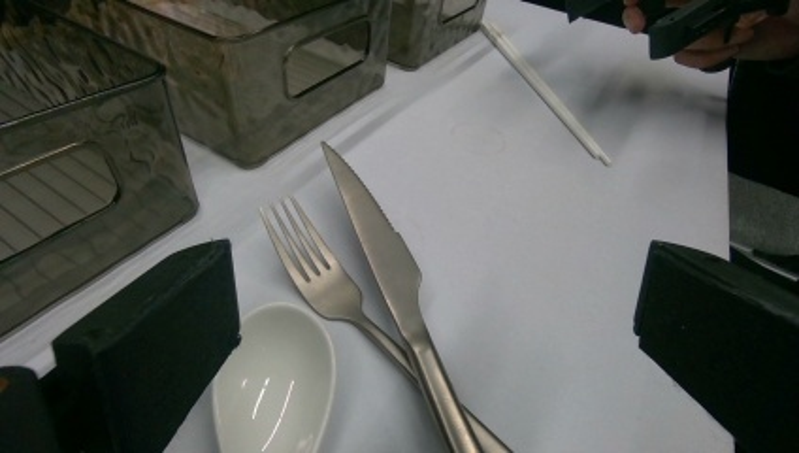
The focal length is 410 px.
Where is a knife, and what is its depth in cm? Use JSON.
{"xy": [398, 274], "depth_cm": 18.3}
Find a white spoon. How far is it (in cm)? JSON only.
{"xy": [276, 378], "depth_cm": 15.9}
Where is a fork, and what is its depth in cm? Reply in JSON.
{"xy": [325, 285], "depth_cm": 19.0}
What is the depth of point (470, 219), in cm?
23.5
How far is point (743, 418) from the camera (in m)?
0.064
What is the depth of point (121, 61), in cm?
17.7
